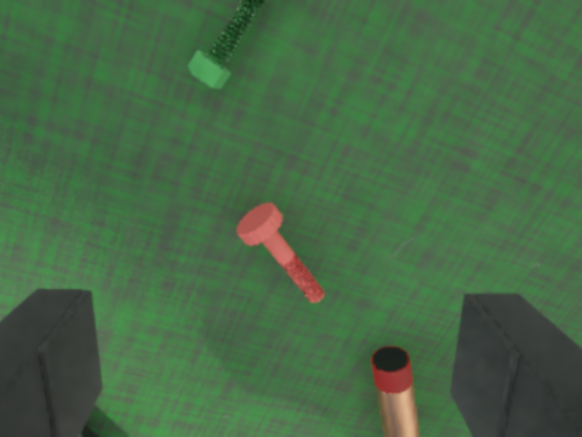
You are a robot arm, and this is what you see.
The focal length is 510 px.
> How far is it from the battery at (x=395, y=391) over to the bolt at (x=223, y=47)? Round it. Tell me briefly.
~14 centimeters
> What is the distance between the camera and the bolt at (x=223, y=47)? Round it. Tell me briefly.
Roughly 13 centimeters from the viewpoint.
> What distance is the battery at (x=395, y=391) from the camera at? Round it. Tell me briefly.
19 centimeters, roughly.
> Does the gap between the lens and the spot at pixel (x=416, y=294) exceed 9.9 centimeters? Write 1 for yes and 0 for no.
1
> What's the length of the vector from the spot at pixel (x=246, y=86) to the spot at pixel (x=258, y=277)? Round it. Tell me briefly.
I'd say 7 centimeters.
